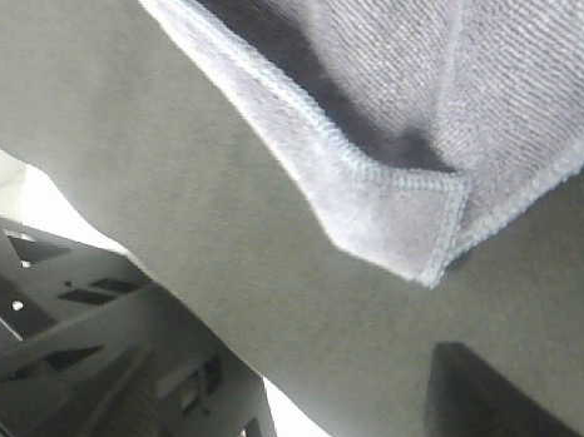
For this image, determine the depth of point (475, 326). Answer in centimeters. I'd say 19 centimeters.
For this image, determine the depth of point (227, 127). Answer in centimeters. I'd say 21 centimeters.
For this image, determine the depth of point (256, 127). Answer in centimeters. I'd say 19 centimeters.
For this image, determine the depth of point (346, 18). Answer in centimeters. I'd say 16 centimeters.
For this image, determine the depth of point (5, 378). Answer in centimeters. I'd say 39 centimeters.
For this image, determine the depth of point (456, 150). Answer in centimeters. I'd say 16 centimeters.
